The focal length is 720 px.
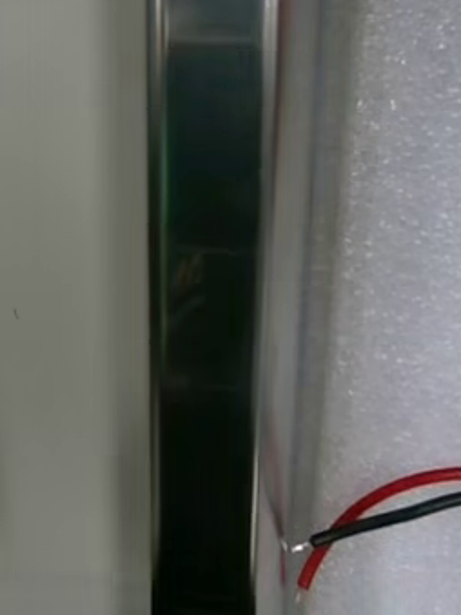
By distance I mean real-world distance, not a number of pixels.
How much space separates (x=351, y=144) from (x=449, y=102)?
0.012 meters

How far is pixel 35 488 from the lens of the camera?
4.22 inches

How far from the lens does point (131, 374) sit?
0.335 ft

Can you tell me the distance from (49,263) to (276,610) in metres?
0.062

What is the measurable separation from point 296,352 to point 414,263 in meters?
0.019

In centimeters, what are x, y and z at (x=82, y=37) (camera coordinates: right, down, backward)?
(-1.8, -3.4, -8.9)

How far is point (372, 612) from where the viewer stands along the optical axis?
0.109 meters

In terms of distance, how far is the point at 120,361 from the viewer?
0.333 ft

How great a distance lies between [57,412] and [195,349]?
34 mm

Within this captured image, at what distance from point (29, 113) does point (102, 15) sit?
15 millimetres

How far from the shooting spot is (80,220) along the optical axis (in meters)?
0.096

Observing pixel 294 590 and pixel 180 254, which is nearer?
pixel 180 254

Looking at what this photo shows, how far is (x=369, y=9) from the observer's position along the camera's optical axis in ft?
0.282

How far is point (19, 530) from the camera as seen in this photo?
0.359 feet

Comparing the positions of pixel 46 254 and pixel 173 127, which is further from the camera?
pixel 46 254

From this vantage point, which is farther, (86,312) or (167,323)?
(86,312)

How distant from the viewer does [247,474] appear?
8.3cm

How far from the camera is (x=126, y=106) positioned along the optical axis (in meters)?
0.091

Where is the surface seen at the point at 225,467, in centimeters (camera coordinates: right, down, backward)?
(-0.1, 1.9, -8.3)

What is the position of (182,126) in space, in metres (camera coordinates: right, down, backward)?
(-0.005, -0.019, -0.074)

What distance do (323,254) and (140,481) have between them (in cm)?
4.4
